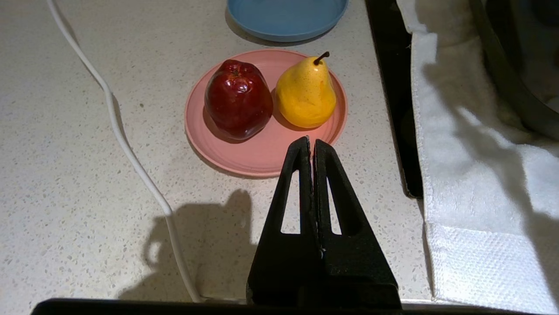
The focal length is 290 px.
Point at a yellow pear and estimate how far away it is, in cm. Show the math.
Pixel: (305, 94)
Endpoints: (300, 61), (310, 127)
Span in pixels = √((310 - 300)² + (127 - 61)²) = 67 px
Actual span ≈ 7.4 cm
Distance from the camera = focal length · actual span / span in pixels = 290 · 7.4 / 67 = 32.0 cm
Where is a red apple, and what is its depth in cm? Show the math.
Pixel: (239, 105)
Endpoints: (218, 68), (259, 130)
Span in pixels = √((259 - 218)² + (130 - 68)²) = 74 px
Actual span ≈ 7.6 cm
Distance from the camera = focal length · actual span / span in pixels = 290 · 7.6 / 74 = 29.8 cm
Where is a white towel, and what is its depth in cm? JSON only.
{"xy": [490, 163], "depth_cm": 30.4}
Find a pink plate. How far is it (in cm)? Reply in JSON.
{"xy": [251, 158], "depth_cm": 33.2}
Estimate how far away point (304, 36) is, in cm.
41.2
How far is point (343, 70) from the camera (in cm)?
39.3
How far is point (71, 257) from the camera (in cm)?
28.4
